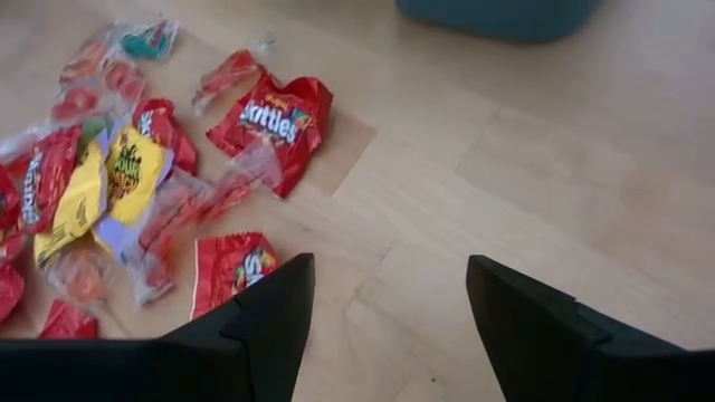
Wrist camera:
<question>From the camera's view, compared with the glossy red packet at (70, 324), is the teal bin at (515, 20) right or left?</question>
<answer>right</answer>
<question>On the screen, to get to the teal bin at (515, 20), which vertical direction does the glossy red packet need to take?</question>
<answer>up</answer>
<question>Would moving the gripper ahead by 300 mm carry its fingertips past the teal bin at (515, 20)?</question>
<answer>Yes</answer>
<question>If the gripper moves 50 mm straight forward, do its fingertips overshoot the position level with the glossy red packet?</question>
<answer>No</answer>
